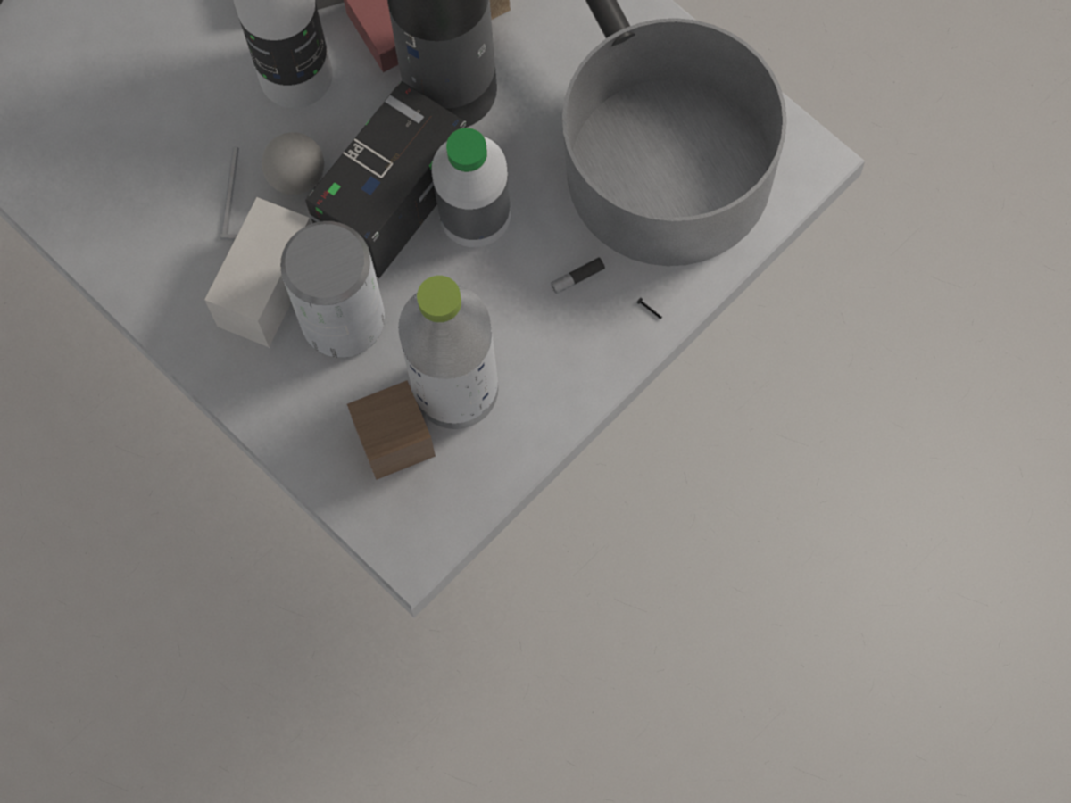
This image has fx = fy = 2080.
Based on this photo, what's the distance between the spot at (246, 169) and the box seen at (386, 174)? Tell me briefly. Around 0.15 m, point to point.
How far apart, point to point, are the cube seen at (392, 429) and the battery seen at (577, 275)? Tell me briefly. Somewhere around 0.20 m.
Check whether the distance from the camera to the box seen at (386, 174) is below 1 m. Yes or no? No
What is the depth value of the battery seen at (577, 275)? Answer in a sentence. It's 1.63 m away.
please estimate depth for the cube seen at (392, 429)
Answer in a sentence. It's about 1.55 m away.
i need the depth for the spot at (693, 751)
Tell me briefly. Approximately 2.30 m.
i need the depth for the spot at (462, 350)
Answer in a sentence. The spot at (462, 350) sits about 1.46 m away.
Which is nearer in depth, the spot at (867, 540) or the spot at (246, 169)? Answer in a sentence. It looks like the spot at (246, 169) is nearer.
